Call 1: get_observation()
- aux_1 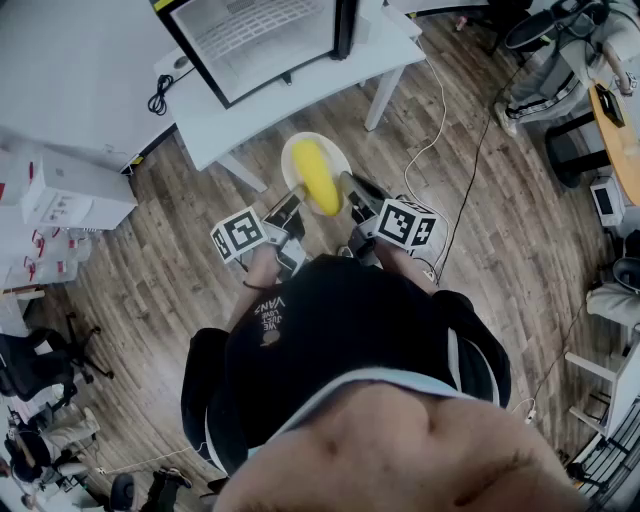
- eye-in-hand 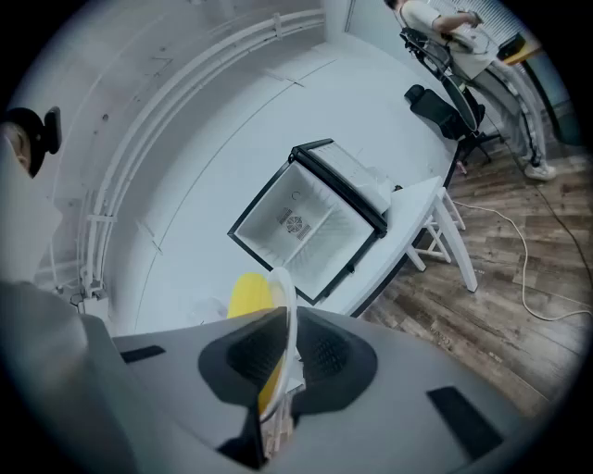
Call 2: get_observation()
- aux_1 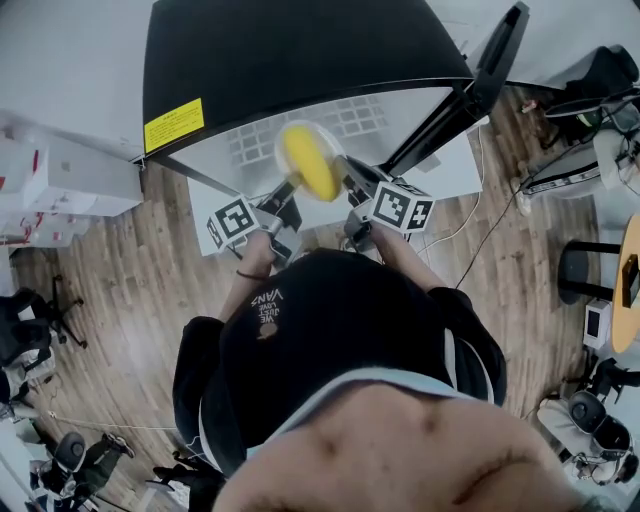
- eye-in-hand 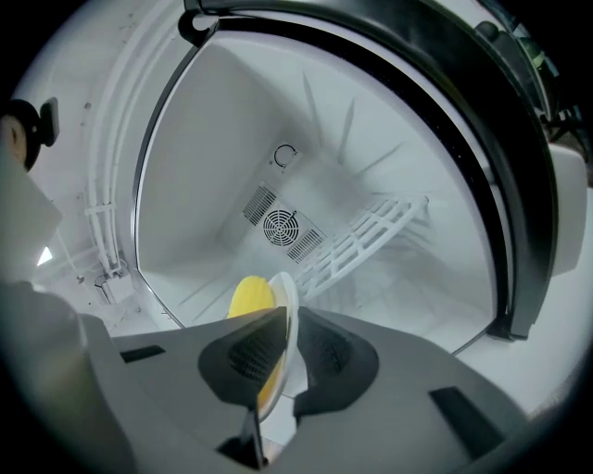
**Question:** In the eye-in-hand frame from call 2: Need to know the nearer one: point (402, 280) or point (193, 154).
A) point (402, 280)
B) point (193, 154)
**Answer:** B)

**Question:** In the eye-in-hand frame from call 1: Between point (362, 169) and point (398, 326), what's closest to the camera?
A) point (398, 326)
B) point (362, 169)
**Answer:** B)

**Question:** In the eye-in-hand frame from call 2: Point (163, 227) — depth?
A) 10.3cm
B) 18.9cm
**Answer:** B)

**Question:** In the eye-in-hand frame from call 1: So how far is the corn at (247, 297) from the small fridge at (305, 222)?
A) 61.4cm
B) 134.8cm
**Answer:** A)

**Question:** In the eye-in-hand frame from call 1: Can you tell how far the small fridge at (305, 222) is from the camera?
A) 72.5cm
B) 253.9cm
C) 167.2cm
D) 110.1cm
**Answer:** A)

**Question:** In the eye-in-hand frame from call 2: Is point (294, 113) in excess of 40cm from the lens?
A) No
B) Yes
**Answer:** A)

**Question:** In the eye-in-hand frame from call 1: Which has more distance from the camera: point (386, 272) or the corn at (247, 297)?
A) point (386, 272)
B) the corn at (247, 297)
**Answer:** A)

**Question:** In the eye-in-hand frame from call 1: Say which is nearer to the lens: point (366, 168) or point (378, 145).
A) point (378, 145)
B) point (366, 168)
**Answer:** B)

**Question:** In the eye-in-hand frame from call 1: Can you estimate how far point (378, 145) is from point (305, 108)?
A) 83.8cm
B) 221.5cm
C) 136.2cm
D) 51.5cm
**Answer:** A)

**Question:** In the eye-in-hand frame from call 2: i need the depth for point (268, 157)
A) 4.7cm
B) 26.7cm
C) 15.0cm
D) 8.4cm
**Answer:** B)

